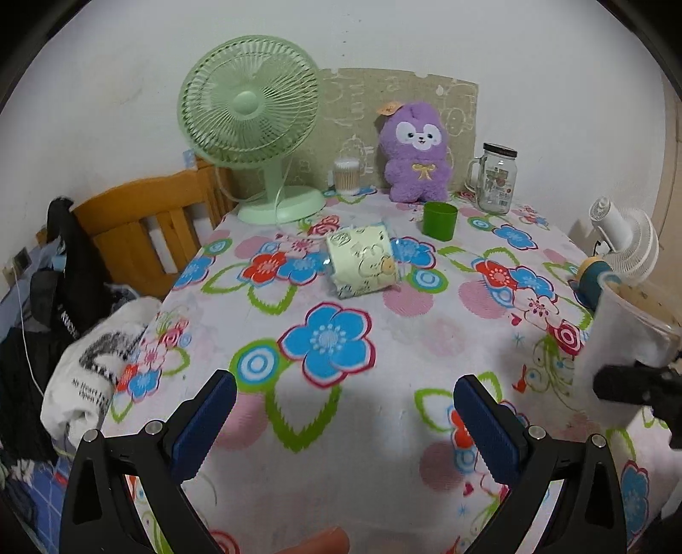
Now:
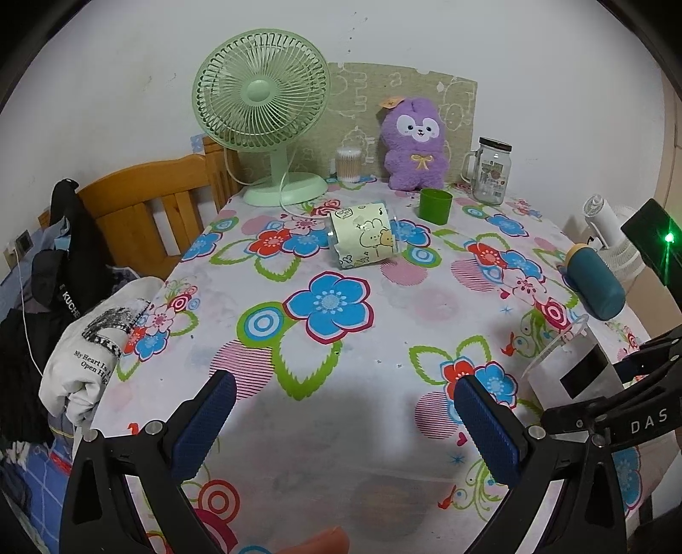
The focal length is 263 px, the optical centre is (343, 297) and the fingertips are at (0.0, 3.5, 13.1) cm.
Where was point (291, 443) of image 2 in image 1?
[289, 496]
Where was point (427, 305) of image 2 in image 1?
[433, 339]
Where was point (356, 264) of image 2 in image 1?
[356, 293]
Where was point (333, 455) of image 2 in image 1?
[333, 509]
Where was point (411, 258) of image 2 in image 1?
[415, 283]
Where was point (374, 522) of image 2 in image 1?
out of view
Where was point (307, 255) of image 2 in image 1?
[304, 283]
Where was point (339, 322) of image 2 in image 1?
[338, 362]
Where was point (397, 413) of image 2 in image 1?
[401, 464]
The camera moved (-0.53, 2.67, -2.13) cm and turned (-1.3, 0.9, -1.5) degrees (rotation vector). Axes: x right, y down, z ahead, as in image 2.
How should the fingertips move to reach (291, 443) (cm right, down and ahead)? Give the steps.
In image 1: (289, 496)
Lens distortion: too large to triangulate
Estimated depth ≈ 15.2 cm
Right of the camera ≈ -3.4 cm
Down from the camera ≈ 9.6 cm
Offset = (right, down, depth) - fingertips = (-3.4, 9.6, 15.2) - (0.0, 3.5, 13.1) = (-3.4, 6.1, 2.1) cm
Between the fingers? no
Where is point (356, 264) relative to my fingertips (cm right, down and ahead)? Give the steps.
In image 1: (356, 293)
Lens distortion: small
Corrected for the turn = (356, 293) rotated by (1.3, -0.9, 1.5) degrees = (352, 287)
Parallax in y = 287 - 264 = 23 px
Pixels from centre = 287 - 297 = -10 px
Depth = (focal length · move down - pixels from centre · move ahead) / parallax = (263 · 2.67 - (-10) · (-2.13)) / 23 = (702.21 - 21.3) / 23 = 680.91 / 23 = 29.6 cm
Right of the camera = (x - centre x) · depth / focal length = (356 - 343) · 29.6 / 263 = 1.5 cm
Down from the camera = (y - centre y) · depth / focal length = (264 - 297) · 29.6 / 263 = -3.7 cm
Offset = (right, down, depth) - fingertips = (1.5, -3.7, 29.6) - (0.0, 3.5, 13.1) = (1.5, -7.2, 16.5) cm
Between the fingers? no
